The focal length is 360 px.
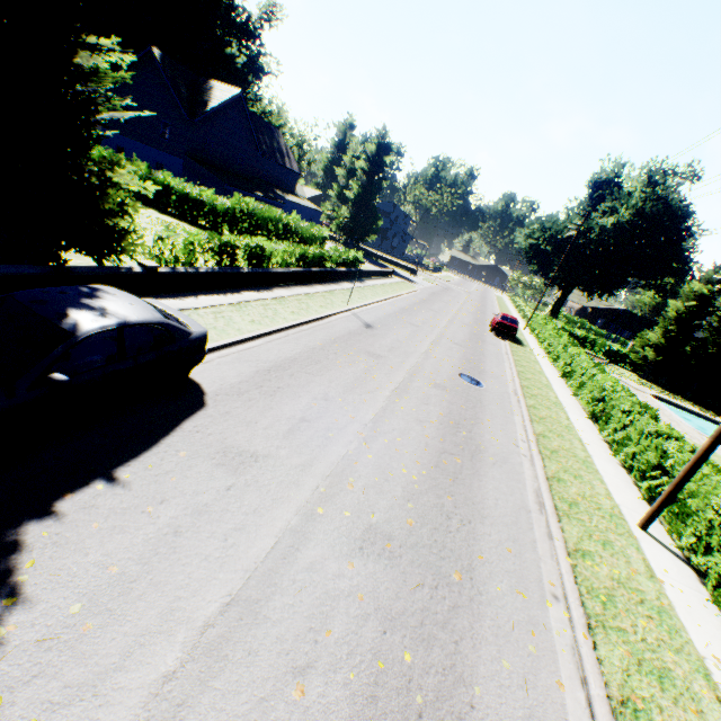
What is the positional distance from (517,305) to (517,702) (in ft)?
207

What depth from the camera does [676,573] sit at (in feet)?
24.4

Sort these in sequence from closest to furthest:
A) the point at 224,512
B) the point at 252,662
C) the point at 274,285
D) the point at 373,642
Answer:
the point at 252,662 < the point at 373,642 < the point at 224,512 < the point at 274,285

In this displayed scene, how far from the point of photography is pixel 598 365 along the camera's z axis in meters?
19.3

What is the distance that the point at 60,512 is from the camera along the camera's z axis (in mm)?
4270

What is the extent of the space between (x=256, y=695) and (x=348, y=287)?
71.2 ft

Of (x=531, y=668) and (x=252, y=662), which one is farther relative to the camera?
(x=531, y=668)

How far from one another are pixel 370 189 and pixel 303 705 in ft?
172

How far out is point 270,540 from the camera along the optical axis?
4.92 m

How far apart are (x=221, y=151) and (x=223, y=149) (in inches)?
15.5

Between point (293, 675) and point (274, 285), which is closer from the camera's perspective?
point (293, 675)

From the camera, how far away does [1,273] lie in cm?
743

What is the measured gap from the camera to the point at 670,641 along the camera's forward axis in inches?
224

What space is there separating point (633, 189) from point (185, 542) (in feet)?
188

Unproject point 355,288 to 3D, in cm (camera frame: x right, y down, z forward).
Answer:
(-34, -478, 2408)

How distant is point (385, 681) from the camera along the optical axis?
3875 millimetres

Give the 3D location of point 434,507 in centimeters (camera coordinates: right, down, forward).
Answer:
(138, 276, 677)

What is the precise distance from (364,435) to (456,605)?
3.78 meters

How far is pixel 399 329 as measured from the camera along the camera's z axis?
730 inches

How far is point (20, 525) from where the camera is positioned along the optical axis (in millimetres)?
3988

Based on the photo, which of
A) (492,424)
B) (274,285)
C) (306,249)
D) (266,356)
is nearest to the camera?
(266,356)

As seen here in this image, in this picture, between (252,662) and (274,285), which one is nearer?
(252,662)

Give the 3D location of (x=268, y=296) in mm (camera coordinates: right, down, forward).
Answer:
(-3860, -2676, 15156)
